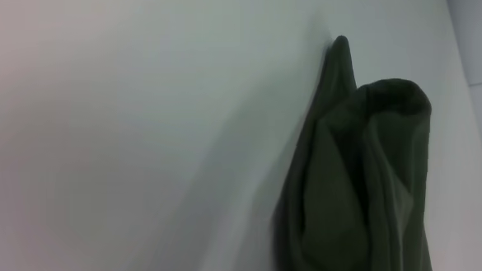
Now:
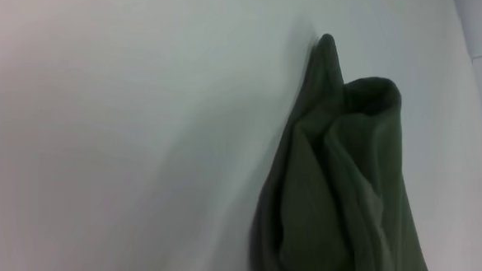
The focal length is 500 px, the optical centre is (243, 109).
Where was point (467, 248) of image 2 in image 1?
out of view
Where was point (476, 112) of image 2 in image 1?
[473, 140]
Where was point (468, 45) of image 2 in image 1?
[465, 71]
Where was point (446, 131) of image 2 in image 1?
[442, 158]
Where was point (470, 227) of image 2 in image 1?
[465, 263]
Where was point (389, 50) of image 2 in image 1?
[382, 66]
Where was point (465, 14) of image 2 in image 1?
[462, 38]
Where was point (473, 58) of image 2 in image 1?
[470, 84]
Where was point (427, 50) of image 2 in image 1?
[423, 70]
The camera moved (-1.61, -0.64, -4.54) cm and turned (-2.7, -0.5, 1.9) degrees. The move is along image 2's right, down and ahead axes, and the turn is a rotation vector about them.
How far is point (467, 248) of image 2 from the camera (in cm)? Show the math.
In image 1: out of view, so can't triangulate
Depth by eye ≈ 66.9 cm
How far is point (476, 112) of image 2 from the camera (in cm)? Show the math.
In image 1: (473, 140)
Lens distortion: small
Corrected for the turn = (473, 140) rotated by (2.7, 0.5, -1.9) degrees = (478, 109)
Parallax in y = 109 - 112 = -3 px, too small to triangulate
Depth by eye ≈ 99.1 cm
